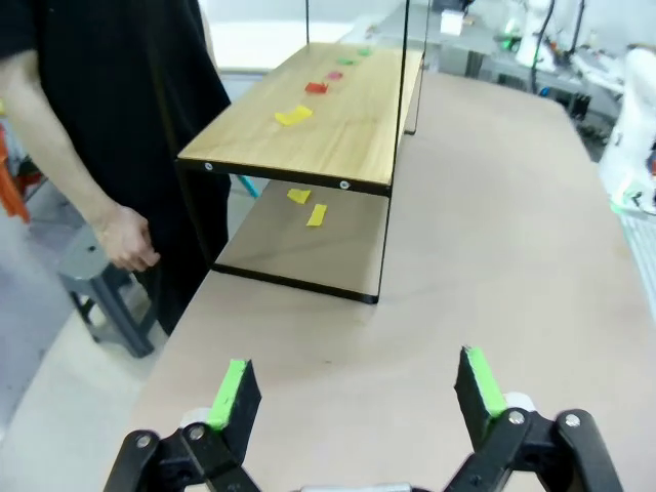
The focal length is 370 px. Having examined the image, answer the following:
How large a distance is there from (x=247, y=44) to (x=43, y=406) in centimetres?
153.8

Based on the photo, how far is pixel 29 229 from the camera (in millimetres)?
1710

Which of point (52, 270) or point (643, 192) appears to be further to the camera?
point (52, 270)

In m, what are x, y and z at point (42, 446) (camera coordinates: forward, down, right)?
(0.915, 0.705, -1.039)

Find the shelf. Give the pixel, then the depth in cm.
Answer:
(308, 133), 33.9 cm

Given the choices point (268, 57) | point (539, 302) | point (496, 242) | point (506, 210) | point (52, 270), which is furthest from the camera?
point (52, 270)

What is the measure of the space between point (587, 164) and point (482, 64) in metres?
1.28

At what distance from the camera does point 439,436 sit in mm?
298

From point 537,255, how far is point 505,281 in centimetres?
8.0

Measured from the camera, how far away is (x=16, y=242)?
1.64m

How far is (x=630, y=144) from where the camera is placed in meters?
0.65

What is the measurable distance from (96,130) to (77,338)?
1.16m

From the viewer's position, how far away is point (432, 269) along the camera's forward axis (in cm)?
43.6

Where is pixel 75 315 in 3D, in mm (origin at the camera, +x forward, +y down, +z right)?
(1324, 273, -1093)

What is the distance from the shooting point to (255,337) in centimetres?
37.2

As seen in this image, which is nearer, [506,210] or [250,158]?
[250,158]

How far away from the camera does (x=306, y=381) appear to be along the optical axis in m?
0.34

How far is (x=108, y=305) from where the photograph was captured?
1022mm
